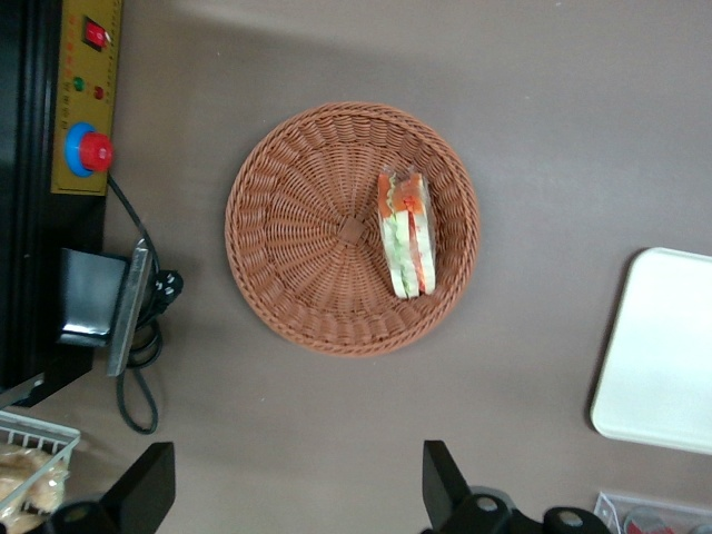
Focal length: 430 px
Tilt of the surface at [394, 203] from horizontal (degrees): 69
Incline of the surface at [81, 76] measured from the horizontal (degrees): 89
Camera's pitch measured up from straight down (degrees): 8
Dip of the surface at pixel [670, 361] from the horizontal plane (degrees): 0
